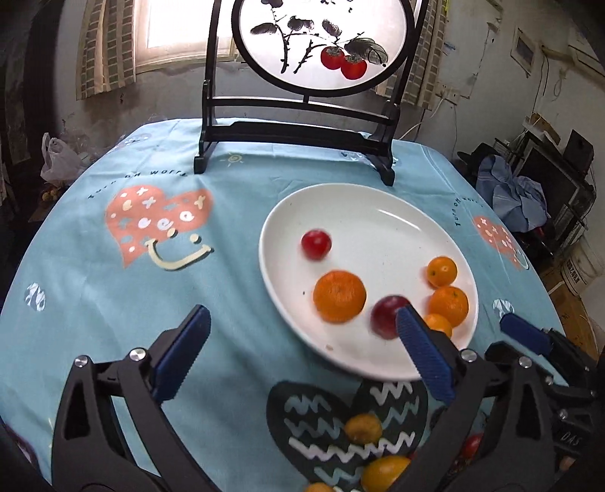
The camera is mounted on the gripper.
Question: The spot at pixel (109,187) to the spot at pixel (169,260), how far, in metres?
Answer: 0.195

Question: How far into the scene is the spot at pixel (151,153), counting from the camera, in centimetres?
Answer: 36.4

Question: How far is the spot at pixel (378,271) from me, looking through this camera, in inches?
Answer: 9.9

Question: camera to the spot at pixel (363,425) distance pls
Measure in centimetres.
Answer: 12.4

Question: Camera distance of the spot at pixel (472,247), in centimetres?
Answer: 30.4

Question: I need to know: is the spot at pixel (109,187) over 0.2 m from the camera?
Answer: Yes

